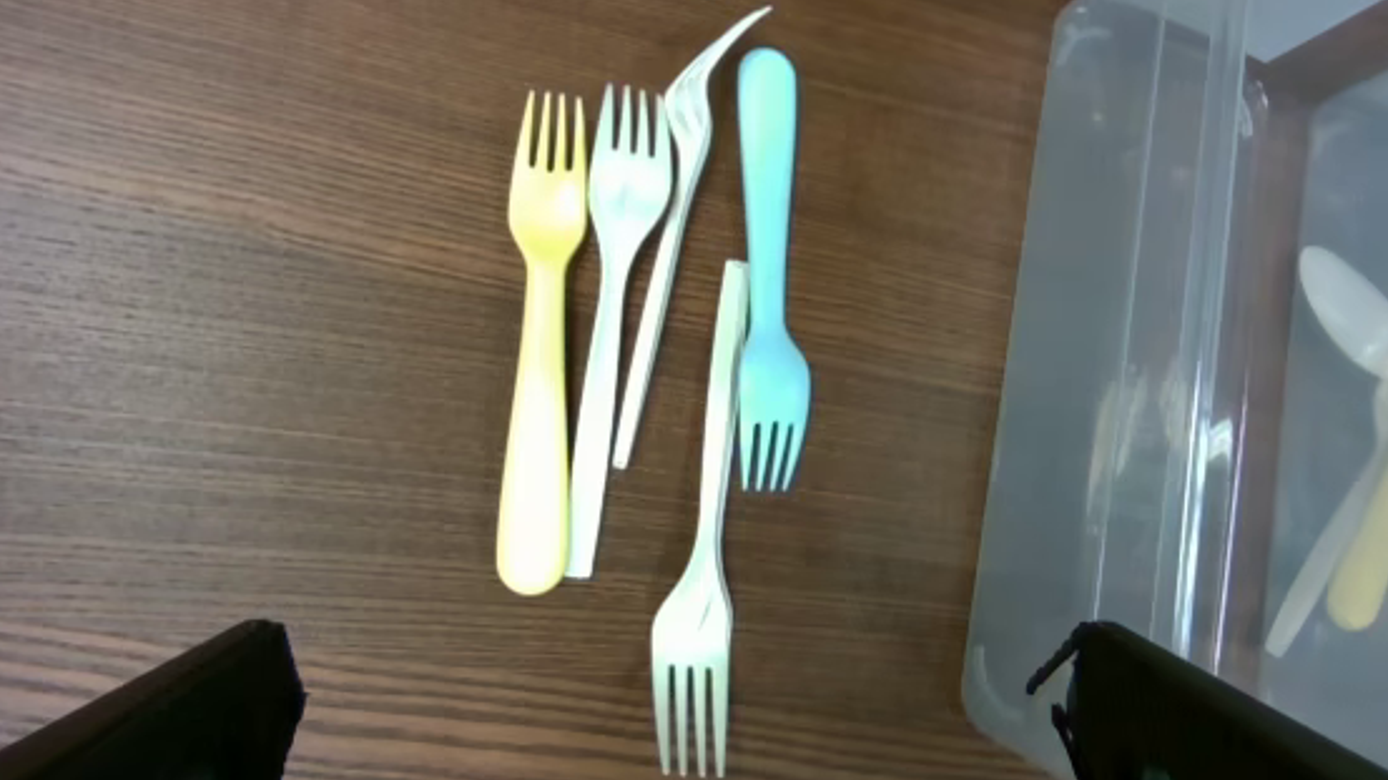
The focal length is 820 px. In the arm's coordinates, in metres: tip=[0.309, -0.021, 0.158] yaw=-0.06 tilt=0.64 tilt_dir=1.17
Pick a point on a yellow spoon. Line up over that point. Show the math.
Yellow spoon: at (1369, 563)
Going straight down, the gripper lands at: (554, 550)
Offset right in the image ≈ 0.345 m
Offset up in the image ≈ -0.009 m
Image right, in the arm's axes = (cos(yaw), sin(yaw)) = (cos(-0.06), sin(-0.06)) = (0.998, -0.060)
Image up, in the arm's axes = (-sin(yaw), cos(yaw)) = (0.060, 0.998)
Move = offset right * image right + offset up * image up = 0.345 * (0.998, -0.060) + (-0.009) * (0.060, 0.998) = (0.344, -0.030) m
Target = tip + move = (0.309, -0.021) + (0.344, -0.030) = (0.653, -0.051) m
Distance to move = sqrt(0.344^2 + (-0.030)^2) = 0.345 m
Lined up before moving (within 0.02 m)? 0.345 >= 0.02, so no
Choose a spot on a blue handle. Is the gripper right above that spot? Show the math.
Blue handle: at (766, 94)
Going straight down, the gripper lands at: (554, 550)
Offset right in the image ≈ 0.070 m
Offset up in the image ≈ 0.159 m
Image right, in the arm's axes = (cos(yaw), sin(yaw)) = (cos(-0.06), sin(-0.06)) = (0.998, -0.060)
Image up, in the arm's axes = (-sin(yaw), cos(yaw)) = (0.060, 0.998)
Move = offset right * image right + offset up * image up = 0.070 * (0.998, -0.060) + 0.159 * (0.060, 0.998) = (0.079, 0.154) m
Target = tip + move = (0.309, -0.021) + (0.079, 0.154) = (0.388, 0.133) m
Distance to move = sqrt(0.079^2 + 0.154^2) = 0.173 m
Lined up (within 0.02 m)? 0.173 >= 0.02, so no
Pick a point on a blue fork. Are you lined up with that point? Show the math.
Blue fork: at (776, 382)
Going straight down, the gripper lands at: (554, 550)
Offset right in the image ≈ 0.072 m
Offset up in the image ≈ 0.055 m
Image right, in the arm's axes = (cos(yaw), sin(yaw)) = (cos(-0.06), sin(-0.06)) = (0.998, -0.060)
Image up, in the arm's axes = (-sin(yaw), cos(yaw)) = (0.060, 0.998)
Move = offset right * image right + offset up * image up = 0.072 * (0.998, -0.060) + 0.055 * (0.060, 0.998) = (0.075, 0.051) m
Target = tip + move = (0.309, -0.021) + (0.075, 0.051) = (0.384, 0.030) m
Distance to move = sqrt(0.075^2 + 0.051^2) = 0.091 m
Lined up (within 0.02 m)? 0.091 >= 0.02, so no
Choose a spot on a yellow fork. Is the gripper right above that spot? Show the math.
Yellow fork: at (548, 171)
Going straight down, the gripper lands at: (554, 550)
Offset right in the image ≈ -0.005 m
Offset up in the image ≈ 0.123 m
Image right, in the arm's axes = (cos(yaw), sin(yaw)) = (cos(-0.06), sin(-0.06)) = (0.998, -0.060)
Image up, in the arm's axes = (-sin(yaw), cos(yaw)) = (0.060, 0.998)
Move = offset right * image right + offset up * image up = -0.005 * (0.998, -0.060) + 0.123 * (0.060, 0.998) = (0.002, 0.123) m
Target = tip + move = (0.309, -0.021) + (0.002, 0.123) = (0.311, 0.102) m
Distance to move = sqrt(0.002^2 + 0.123^2) = 0.123 m
Lined up (within 0.02 m)? 0.123 >= 0.02, so no
